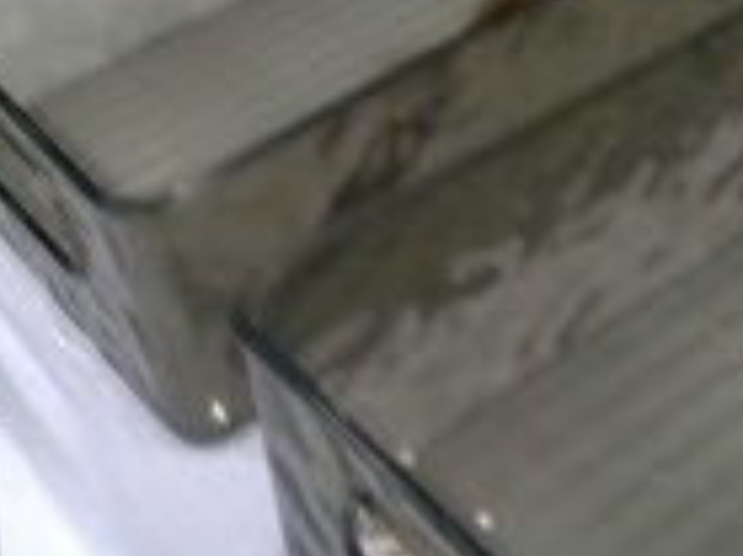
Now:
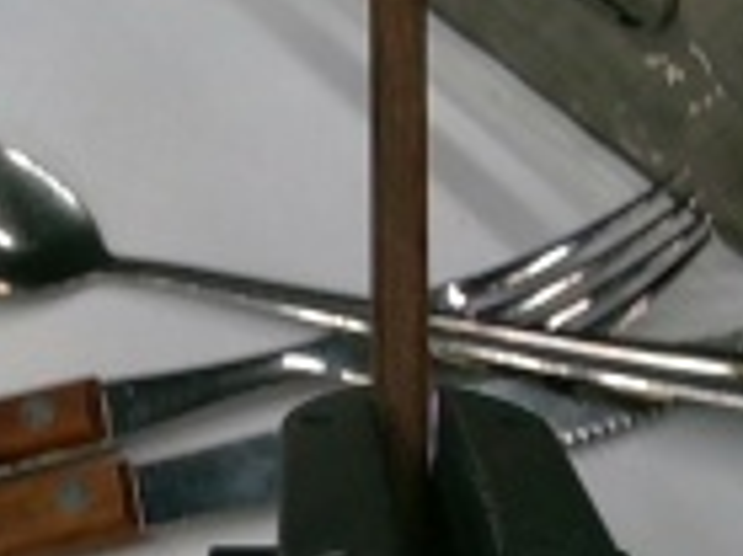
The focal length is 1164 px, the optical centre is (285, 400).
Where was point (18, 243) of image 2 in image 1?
out of view
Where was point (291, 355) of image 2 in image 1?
out of view
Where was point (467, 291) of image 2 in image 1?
out of view
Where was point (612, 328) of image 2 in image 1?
out of view
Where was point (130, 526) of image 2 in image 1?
out of view
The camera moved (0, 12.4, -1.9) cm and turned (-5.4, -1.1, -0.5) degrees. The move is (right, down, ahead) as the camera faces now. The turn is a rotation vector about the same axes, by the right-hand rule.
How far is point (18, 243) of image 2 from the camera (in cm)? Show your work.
In image 1: out of view, so can't triangulate
Depth: about 21.8 cm
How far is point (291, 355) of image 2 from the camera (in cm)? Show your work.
In image 1: out of view, so can't triangulate
Depth: about 19.8 cm
